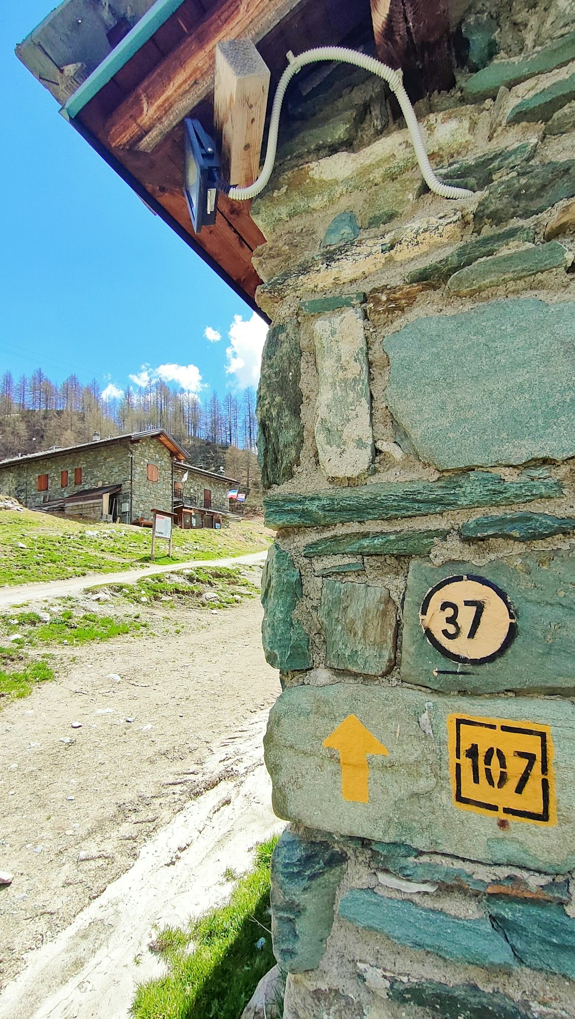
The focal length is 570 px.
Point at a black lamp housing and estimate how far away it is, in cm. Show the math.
Pixel: (200, 174)
Endpoints: (196, 120), (199, 231)
Size in the image = sqrt((199 - 196)^2 + (231 - 120)^2) = 111 px
Actual size ≈ 20.6 cm
Distance = focal length * actual size / size in the image = 570 * 20.6 / 111 = 105.8 cm
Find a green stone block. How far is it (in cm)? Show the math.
Pixel: (404, 498)
Endpoints: (265, 513), (559, 484)
Size in the image = sqrt((559 - 265)^2 + (513 - 484)^2) = 295 px
Actual size ≈ 45.7 cm
Distance = focal length * actual size / size in the image = 570 * 45.7 / 295 = 88.3 cm
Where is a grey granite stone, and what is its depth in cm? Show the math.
Pixel: (358, 626)
Endpoints: (341, 581), (375, 675)
Size in the image = sqrt((375 - 341)^2 + (675 - 581)^2) = 100 px
Actual size ≈ 15.4 cm
Distance = focal length * actual size / size in the image = 570 * 15.4 / 100 = 87.8 cm
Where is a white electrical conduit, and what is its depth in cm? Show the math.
Pixel: (356, 62)
Endpoints: (272, 107), (472, 193)
Size in the image = sqrt((472 - 272)^2 + (193 - 107)^2) = 218 px
Actual size ≈ 36.1 cm
Distance = focal length * actual size / size in the image = 570 * 36.1 / 218 = 94.4 cm
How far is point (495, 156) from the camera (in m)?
0.903
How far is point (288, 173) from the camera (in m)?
1.076
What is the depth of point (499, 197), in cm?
88.2
